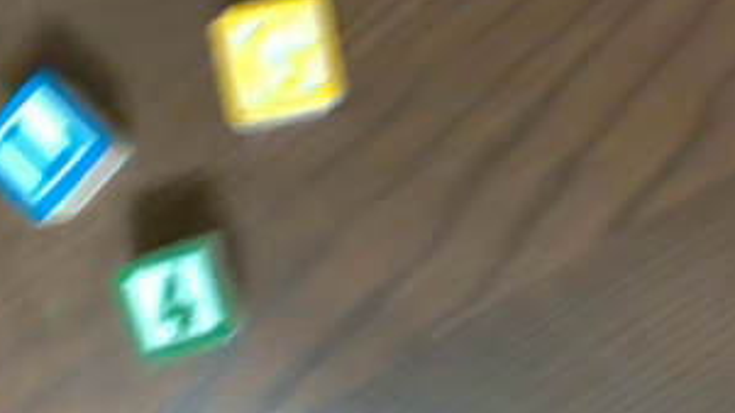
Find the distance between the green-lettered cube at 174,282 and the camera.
About 23.4 cm

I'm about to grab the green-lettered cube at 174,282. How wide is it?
About 3.2 cm

